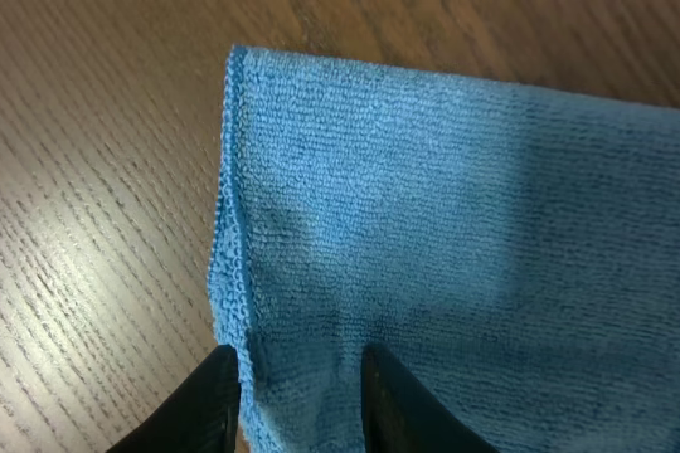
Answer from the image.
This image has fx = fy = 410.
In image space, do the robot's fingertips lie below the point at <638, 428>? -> No.
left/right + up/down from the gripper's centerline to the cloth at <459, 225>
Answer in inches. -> 1.8 inches right / 0.9 inches up.
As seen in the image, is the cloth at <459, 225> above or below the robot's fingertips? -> Above.
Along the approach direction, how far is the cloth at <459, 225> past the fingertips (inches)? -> 1.3 inches.
